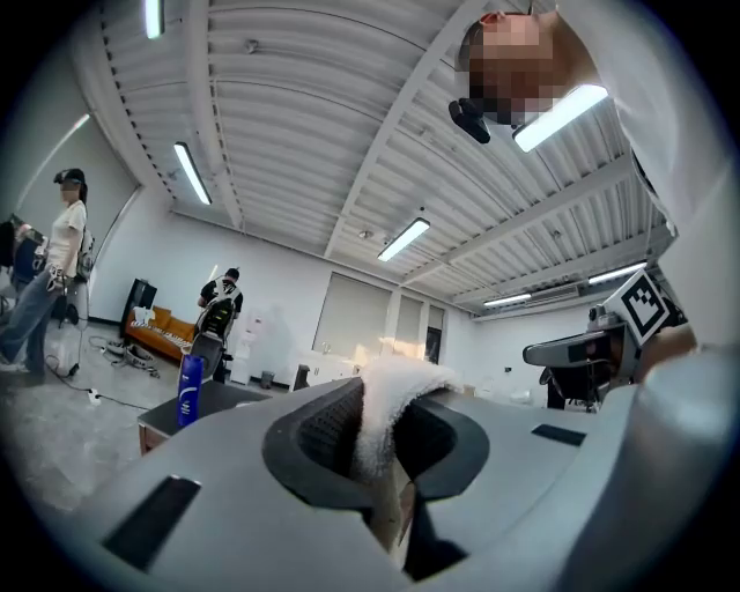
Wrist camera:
Please report the distance between the lens and the surface at (463, 145). (in m) -> 1.27
Which is nearer to the camera, would you say: the surface at (470, 216) or the surface at (343, 361)? -> surface at (470, 216)
How far apart, point to point, are the surface at (236, 238) and the surface at (343, 361) in m? -> 3.43
i need the depth for the surface at (380, 236)
(in m) -> 2.53
Which one's nearer, the surface at (281, 183) or the surface at (340, 234)? -> surface at (281, 183)
How far away does the surface at (236, 238) sit from the point where this was shot in m? -> 3.14
